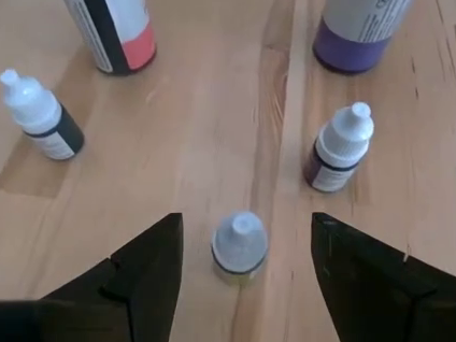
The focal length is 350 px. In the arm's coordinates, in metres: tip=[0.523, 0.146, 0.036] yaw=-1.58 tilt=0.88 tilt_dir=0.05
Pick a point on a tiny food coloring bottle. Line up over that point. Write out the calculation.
Tiny food coloring bottle: at (239, 248)
Going straight down, the gripper lands at: (251, 226)
Gap right in the image ≈ -0.004 m
Gap up in the image ≈ -0.009 m
Image right, in the arm's axes = (cos(yaw), sin(yaw)) = (cos(-1.58), sin(-1.58)) = (-0.009, -1.000)
Image up, in the arm's axes = (-sin(yaw), cos(yaw)) = (1.000, -0.009)
Move = gap right * image right + gap up * image up = -0.004 * (-0.009, -1.000) + (-0.009) * (1.000, -0.009) = (-0.009, 0.004) m
Goal = tip + move = (0.523, 0.146) + (-0.009, 0.004) = (0.514, 0.150) m
Length of the move = sqrt((-0.009)^2 + 0.004^2) = 0.010 m
Lined up already (within 0.02 m)? 0.010 < 0.02, so yes
